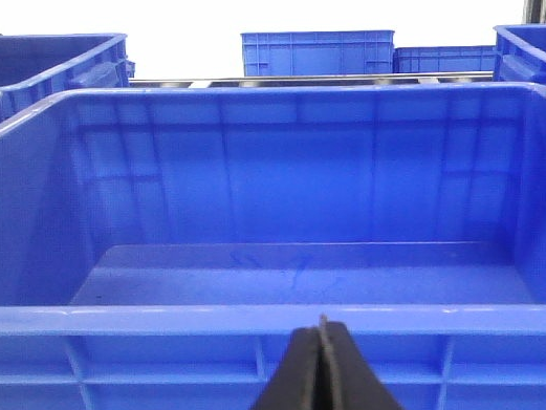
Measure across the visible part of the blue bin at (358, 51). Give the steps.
Actual size: about 41.9 cm
Edges: (244, 54), (392, 51)
Apparent size = sqrt((392 - 244)^2 + (54 - 51)^2) = 148 px
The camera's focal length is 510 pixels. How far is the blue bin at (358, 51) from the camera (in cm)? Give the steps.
Distance = focal length * actual size / apparent size = 510 * 41.9 / 148 = 144.4 cm
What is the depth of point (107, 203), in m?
0.506
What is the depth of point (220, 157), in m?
0.483
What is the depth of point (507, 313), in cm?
18.7
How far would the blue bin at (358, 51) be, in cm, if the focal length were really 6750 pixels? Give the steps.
Distance = focal length * actual size / apparent size = 6750 * 41.9 / 148 = 1911.0 cm
